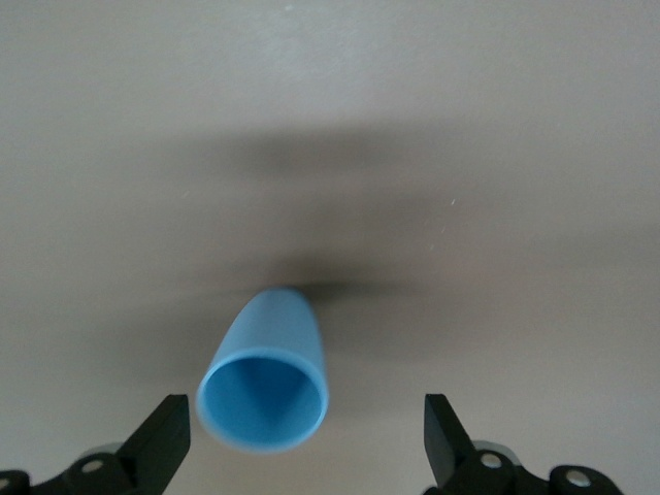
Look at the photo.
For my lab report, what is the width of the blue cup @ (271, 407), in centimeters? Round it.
7
